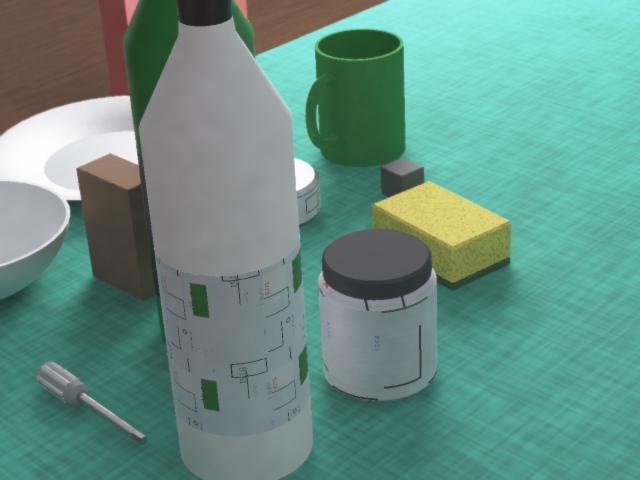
Q: From the camera, how far is the box at pixel (116,224)? Roughly is fine. Tell me briefly.
A: Maybe 101 centimeters.
Q: Which is more close to camera, the sponge at pixel (449,232) or the jar at pixel (378,315)? Answer in a sentence.
A: The jar is closer.
Q: How much distance separates the camera from pixel (17,411)? Roughly is fine. Tell me briefly.
A: Somewhere near 91 centimeters.
Q: The screwdriver at pixel (80,396) is less than 200 centimeters from camera, true? True or false?
A: True.
Q: What's the length of the vector from the jar at pixel (378,315) to the box at pixel (116,224)? Roughly is fine. Tell me briefly.
A: Roughly 26 centimeters in a straight line.
